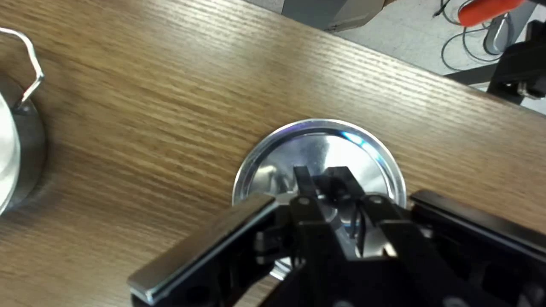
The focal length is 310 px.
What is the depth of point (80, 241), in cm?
18.0
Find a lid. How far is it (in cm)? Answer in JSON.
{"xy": [273, 163], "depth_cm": 17.5}
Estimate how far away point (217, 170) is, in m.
0.178
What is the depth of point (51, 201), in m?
0.176
